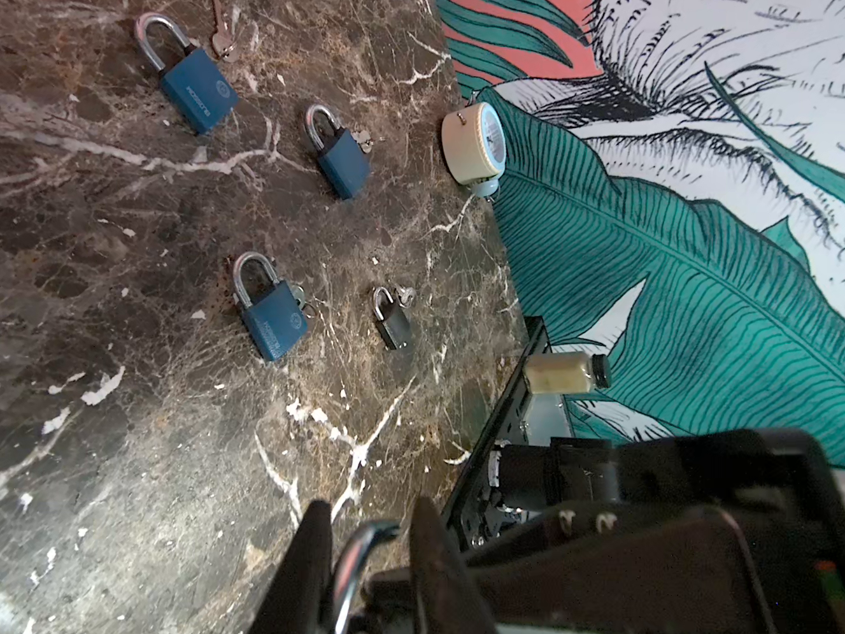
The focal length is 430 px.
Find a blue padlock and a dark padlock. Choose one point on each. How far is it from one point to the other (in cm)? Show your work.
Blue padlock: at (342, 157), depth ≈ 34.7 cm
Dark padlock: at (388, 311), depth ≈ 37.5 cm
Gap across the image ≈ 12.5 cm
Depth gap = 37.5 - 34.7 = 2.8 cm
Total distance = √(gap across the image² + depth gap²) = √(12.5² + 2.8²) = 12.8 cm
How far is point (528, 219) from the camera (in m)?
0.687
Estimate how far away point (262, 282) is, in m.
0.283
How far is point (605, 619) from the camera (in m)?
0.087
